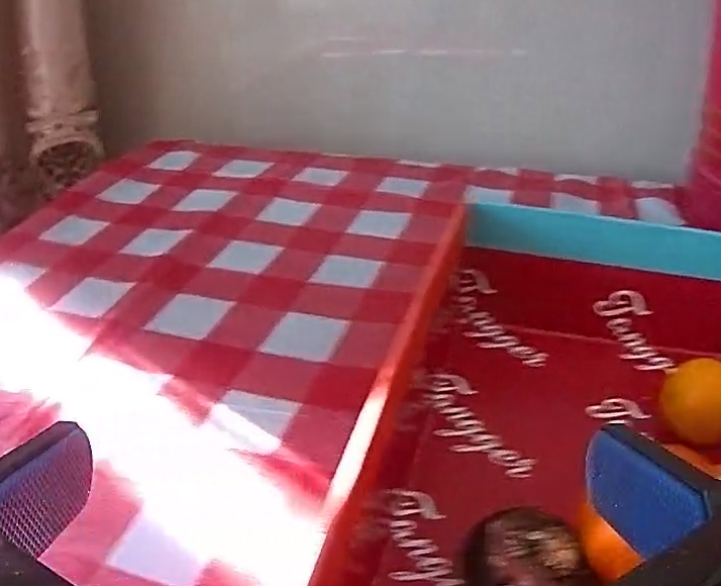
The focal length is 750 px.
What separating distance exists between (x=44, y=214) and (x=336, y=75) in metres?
0.25

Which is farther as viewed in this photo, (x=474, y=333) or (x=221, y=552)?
(x=474, y=333)

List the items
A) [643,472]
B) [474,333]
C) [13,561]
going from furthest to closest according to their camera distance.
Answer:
[474,333], [643,472], [13,561]

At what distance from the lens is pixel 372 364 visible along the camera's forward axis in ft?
1.02

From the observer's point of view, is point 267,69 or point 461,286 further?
point 267,69

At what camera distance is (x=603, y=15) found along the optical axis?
49.5 cm

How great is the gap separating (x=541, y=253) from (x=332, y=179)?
0.716 ft

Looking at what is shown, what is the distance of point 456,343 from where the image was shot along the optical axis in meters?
0.32

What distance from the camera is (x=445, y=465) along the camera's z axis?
0.26 meters

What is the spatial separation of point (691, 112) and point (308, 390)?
0.38m

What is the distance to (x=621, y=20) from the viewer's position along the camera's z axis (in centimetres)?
49.2

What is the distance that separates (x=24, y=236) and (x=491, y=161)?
33.9cm

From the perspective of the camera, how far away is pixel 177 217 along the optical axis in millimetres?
443

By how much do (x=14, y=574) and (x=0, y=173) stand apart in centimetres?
55.1

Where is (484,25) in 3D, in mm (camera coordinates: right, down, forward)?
(91, -193, 521)

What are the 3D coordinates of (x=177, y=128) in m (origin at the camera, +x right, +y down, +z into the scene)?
(-0.156, -0.139, 0.619)

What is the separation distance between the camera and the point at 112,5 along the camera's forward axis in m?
0.58

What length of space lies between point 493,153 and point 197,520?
1.328 ft

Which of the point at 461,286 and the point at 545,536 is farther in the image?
the point at 461,286

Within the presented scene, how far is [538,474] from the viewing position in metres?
0.25

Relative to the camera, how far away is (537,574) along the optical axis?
18.5cm

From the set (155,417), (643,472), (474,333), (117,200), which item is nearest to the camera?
(643,472)

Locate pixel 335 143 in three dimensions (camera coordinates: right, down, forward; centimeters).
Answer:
(-1.9, -11.7, 58.9)
